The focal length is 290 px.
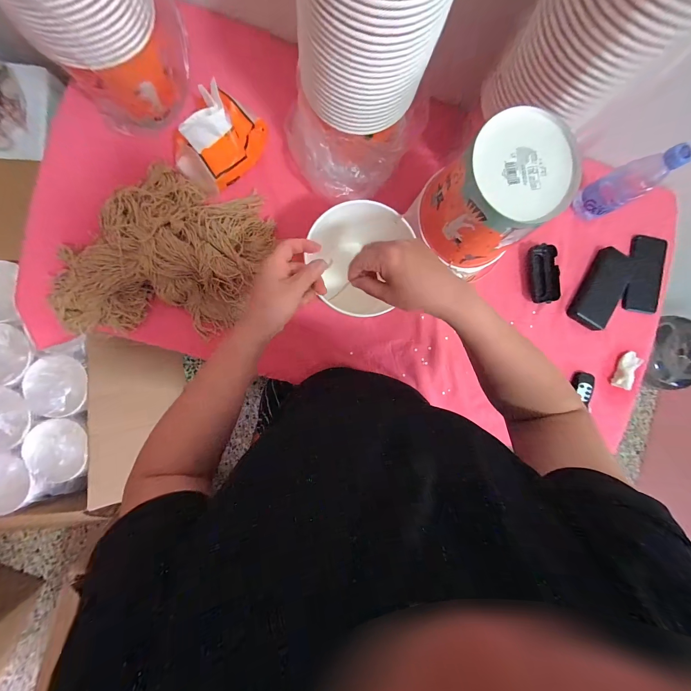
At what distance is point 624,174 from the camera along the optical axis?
0.493 metres

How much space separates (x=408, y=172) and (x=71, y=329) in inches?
26.23

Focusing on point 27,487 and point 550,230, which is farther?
point 27,487

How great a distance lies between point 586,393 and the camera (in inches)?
22.63

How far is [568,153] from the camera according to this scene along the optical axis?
33.6 centimetres

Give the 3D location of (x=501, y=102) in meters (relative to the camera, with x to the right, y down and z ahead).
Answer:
(0.214, -0.332, 0.402)

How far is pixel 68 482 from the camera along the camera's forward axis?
2.479ft

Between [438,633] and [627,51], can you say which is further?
[438,633]

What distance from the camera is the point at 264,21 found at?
0.572m

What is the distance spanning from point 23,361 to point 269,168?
80.0 centimetres

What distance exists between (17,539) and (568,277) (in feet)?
6.285

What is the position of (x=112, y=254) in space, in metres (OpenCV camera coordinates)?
(-0.334, -0.130, 0.420)

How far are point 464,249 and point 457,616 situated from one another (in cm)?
46.2

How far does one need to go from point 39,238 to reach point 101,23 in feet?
1.110

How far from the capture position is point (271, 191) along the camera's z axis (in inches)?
21.18

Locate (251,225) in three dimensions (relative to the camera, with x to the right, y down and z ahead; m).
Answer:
(-0.156, -0.201, 0.489)

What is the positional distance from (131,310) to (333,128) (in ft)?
1.395

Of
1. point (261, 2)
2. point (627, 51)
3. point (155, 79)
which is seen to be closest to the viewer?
point (627, 51)

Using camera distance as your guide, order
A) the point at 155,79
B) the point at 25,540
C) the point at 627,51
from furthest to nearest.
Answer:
the point at 25,540, the point at 155,79, the point at 627,51

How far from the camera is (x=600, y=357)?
23.26 inches

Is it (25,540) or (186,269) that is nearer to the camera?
(186,269)

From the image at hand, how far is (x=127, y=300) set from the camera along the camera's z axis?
48.0 cm

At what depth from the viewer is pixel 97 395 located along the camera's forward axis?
78.8cm
